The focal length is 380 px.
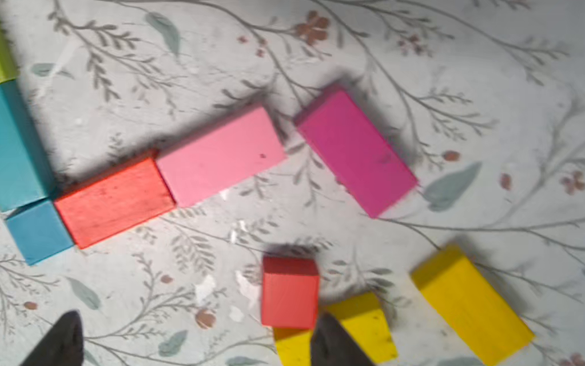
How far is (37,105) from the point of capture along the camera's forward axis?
0.178 metres

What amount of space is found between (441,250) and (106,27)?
0.694 feet

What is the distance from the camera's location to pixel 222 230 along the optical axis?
0.221 meters

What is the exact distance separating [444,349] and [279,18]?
7.94 inches

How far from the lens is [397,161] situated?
0.677ft

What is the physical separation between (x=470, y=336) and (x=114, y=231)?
0.197 metres

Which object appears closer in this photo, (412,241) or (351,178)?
(351,178)

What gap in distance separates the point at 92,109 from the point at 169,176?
0.054 metres

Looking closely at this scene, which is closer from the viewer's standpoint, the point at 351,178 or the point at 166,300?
the point at 351,178

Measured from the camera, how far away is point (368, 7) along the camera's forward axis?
0.627ft

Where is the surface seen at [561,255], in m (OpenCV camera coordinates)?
(0.137, 0.032, 0.254)

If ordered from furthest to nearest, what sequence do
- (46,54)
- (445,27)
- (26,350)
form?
1. (26,350)
2. (445,27)
3. (46,54)

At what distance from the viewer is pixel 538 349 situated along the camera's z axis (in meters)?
0.274

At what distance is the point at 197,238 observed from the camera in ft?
0.721

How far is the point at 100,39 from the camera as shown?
17.3cm

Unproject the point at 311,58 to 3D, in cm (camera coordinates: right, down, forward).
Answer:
(0.9, -5.9, 19.5)

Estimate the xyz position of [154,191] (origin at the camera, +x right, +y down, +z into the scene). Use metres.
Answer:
(-0.071, 0.005, 0.190)

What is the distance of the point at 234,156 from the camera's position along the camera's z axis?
19.1 cm

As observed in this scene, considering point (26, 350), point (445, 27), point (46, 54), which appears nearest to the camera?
point (46, 54)

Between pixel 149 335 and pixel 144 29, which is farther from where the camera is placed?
pixel 149 335

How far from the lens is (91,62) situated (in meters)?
0.176

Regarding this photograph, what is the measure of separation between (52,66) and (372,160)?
16.9 centimetres

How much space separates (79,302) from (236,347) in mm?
98
